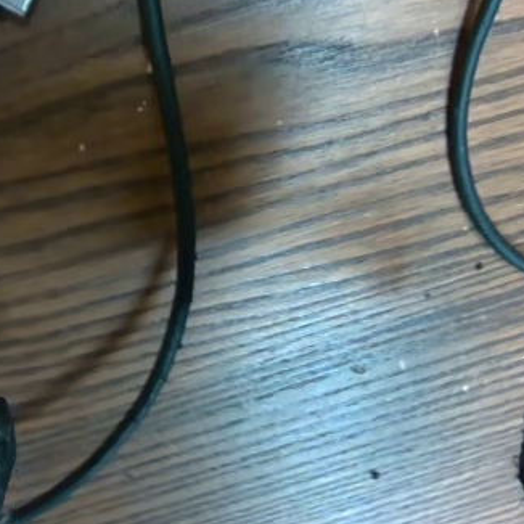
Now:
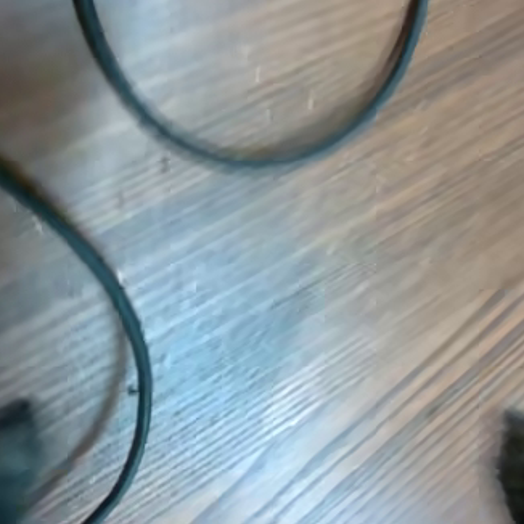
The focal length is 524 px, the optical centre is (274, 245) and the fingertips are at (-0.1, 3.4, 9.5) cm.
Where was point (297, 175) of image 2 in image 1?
out of view
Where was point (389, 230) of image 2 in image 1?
out of view
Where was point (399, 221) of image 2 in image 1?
out of view
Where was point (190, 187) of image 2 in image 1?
[496, 286]
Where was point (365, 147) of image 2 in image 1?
out of view
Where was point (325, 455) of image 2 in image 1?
out of view
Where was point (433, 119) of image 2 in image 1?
out of view
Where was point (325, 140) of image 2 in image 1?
out of view
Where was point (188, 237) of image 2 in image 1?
[478, 334]
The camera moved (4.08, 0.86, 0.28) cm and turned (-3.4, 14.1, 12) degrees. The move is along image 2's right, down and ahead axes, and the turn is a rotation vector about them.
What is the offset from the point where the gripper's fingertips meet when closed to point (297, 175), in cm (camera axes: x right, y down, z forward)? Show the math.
Same point in image 1: out of view, so can't triangulate
Depth ~ 13.8 cm
Right of the camera = (x - centre x) * depth / focal length = (297 - 274) * 13.8 / 524 = 0.6 cm
Down from the camera = (y - centre y) * depth / focal length = (175 - 245) * 13.8 / 524 = -1.8 cm
Offset = (right, down, depth) - fingertips = (0.6, -1.8, 13.8) - (-0.1, 3.4, 9.5) = (0.7, -5.2, 4.3) cm
Between the fingers? no
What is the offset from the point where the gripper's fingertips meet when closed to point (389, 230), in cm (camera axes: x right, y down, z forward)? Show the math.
Same point in image 1: out of view, so can't triangulate
Depth ~ 15.9 cm
Right of the camera = (x - centre x) * depth / focal length = (389 - 274) * 15.9 / 524 = 3.5 cm
Down from the camera = (y - centre y) * depth / focal length = (230 - 245) * 15.9 / 524 = -0.5 cm
Offset = (right, down, depth) - fingertips = (3.5, -0.5, 15.9) - (-0.1, 3.4, 9.5) = (3.6, -3.9, 6.4) cm
Between the fingers? no
